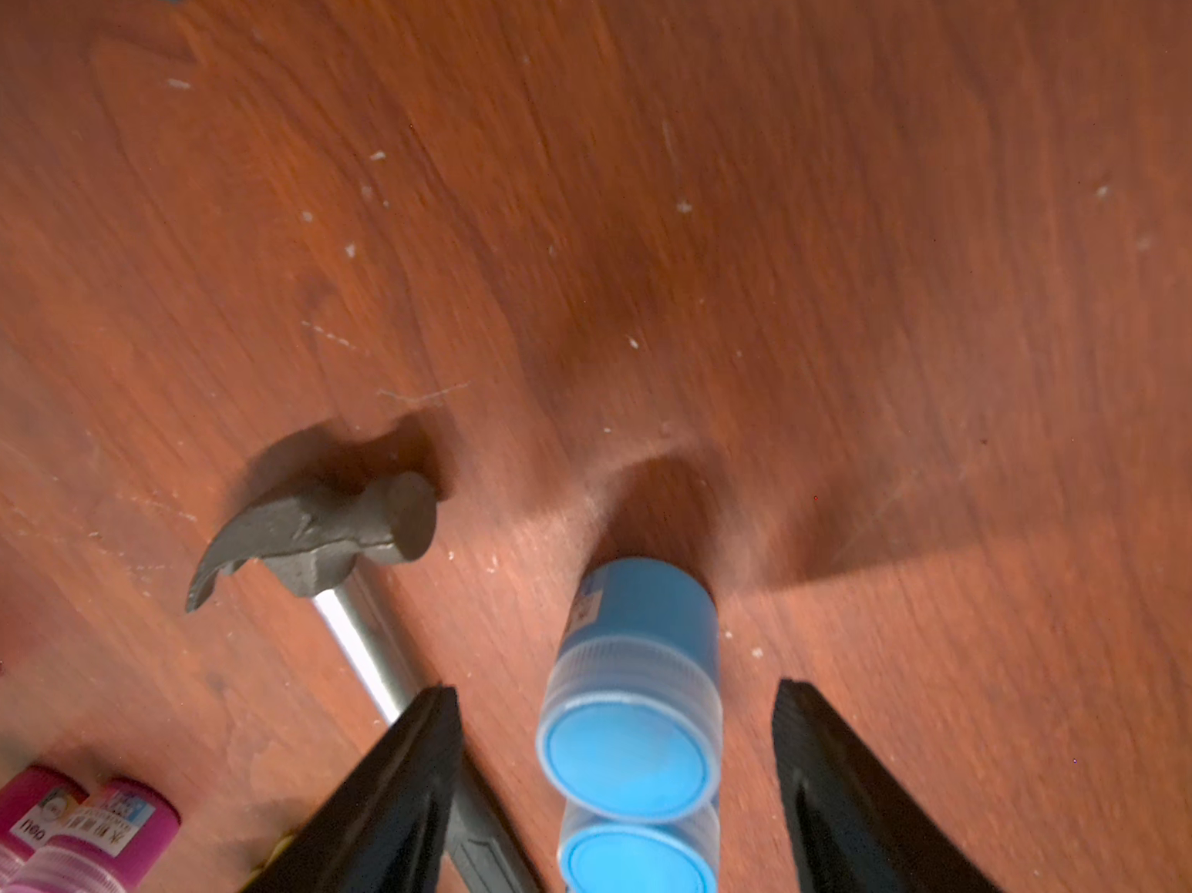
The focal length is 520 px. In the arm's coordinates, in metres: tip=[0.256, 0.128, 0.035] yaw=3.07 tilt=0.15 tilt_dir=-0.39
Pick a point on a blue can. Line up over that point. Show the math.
Blue can: at (637, 616)
Spot straight below the gripper: (622, 718)
Error right in the picture ~ 0.002 m
Error up in the picture ~ 0.015 m
Picture right, in the arm's axes = (cos(yaw), sin(yaw)) = (cos(3.07), sin(3.07)) = (-0.997, 0.072)
Picture up, in the arm's axes = (-sin(yaw), cos(yaw)) = (-0.072, -0.997)
Move = error right * picture right + error up * picture up = 0.002 * (-0.997, 0.072) + 0.015 * (-0.072, -0.997) = (-0.003, -0.015) m
Goal = tip + move = (0.256, 0.128) + (-0.003, -0.015) = (0.253, 0.113) m
Length of the move = sqrt((-0.003)**2 + (-0.015)**2) = 0.015 m
Lined up before the move (within 0.02 m)? 0.015 < 0.02, so yes
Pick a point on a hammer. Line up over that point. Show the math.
Hammer: at (321, 538)
Spot straight below the gripper: (622, 718)
Error right in the picture ~ -0.061 m
Error up in the picture ~ 0.023 m
Picture right, in the arm's axes = (cos(yaw), sin(yaw)) = (cos(3.07), sin(3.07)) = (-0.997, 0.072)
Picture up, in the arm's axes = (-sin(yaw), cos(yaw)) = (-0.072, -0.997)
Move = error right * picture right + error up * picture up = -0.061 * (-0.997, 0.072) + 0.023 * (-0.072, -0.997) = (0.059, -0.027) m
Goal = tip + move = (0.256, 0.128) + (0.059, -0.027) = (0.315, 0.101) m
Length of the move = sqrt(0.059**2 + (-0.027)**2) = 0.065 m
Lined up before the move (within 0.02 m)? 0.065 >= 0.02, so no
